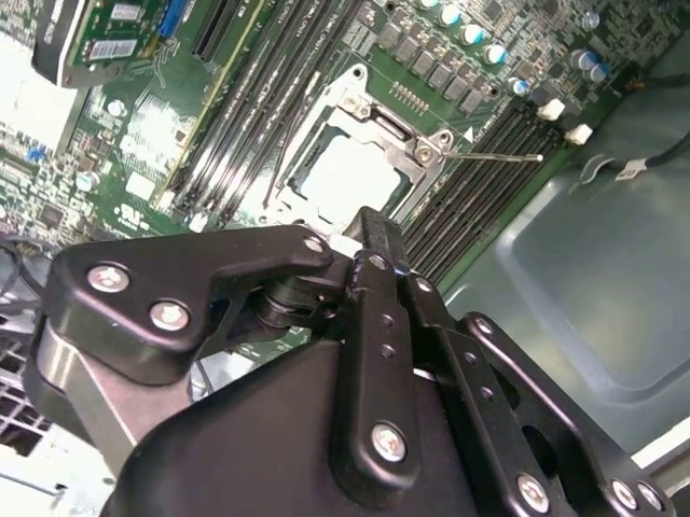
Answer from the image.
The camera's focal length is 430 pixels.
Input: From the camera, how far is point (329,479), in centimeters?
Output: 6.0
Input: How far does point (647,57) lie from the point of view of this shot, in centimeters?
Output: 21.3
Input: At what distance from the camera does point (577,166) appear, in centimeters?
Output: 23.1
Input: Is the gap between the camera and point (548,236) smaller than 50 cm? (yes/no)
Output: yes
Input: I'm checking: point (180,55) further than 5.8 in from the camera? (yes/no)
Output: yes
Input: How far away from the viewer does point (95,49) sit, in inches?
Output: 6.1
